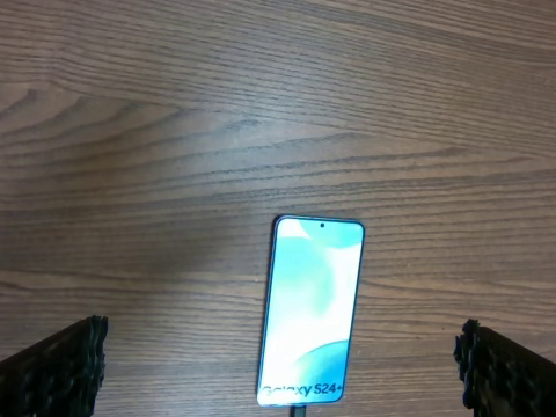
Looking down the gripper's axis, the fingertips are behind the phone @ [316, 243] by 0.18 meters.
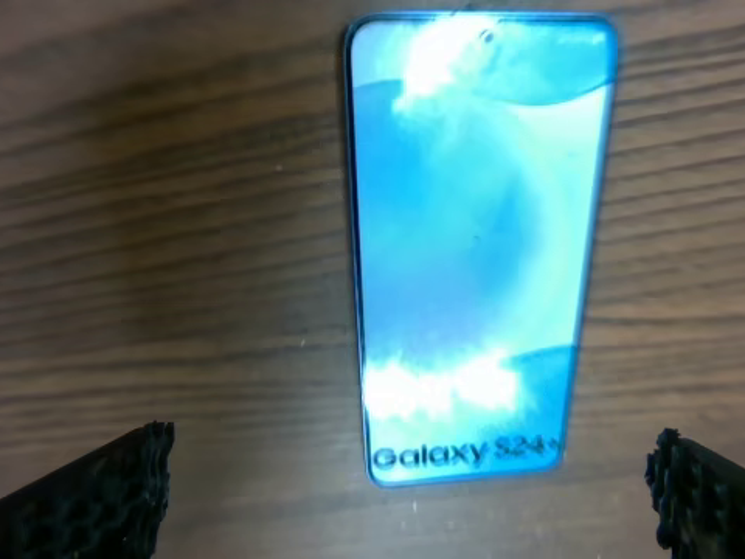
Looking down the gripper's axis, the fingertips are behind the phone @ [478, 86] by 0.07 meters.
